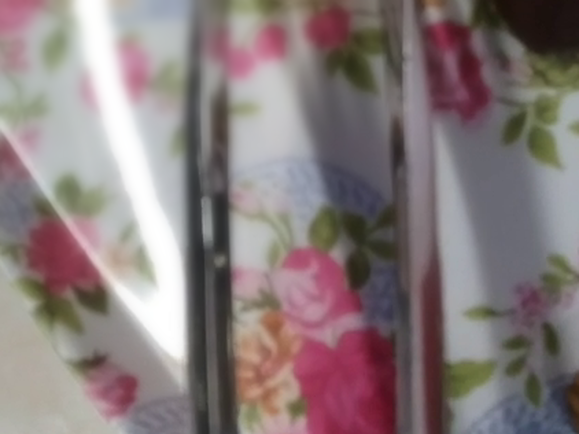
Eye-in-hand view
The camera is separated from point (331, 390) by 13.7 centimetres.
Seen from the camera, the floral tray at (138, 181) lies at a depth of 14.1 centimetres.
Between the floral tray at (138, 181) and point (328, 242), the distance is 4.0 centimetres.
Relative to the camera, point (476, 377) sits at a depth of 13.2 centimetres.
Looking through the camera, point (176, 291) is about 14.1 centimetres away.
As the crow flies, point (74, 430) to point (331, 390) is 5.8 centimetres.
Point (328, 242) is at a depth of 13.5 centimetres.
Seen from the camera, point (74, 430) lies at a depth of 14.8 centimetres.
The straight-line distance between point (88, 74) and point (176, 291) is 4.9 centimetres.
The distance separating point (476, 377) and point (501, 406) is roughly 0.8 centimetres.
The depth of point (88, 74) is 14.2 centimetres.
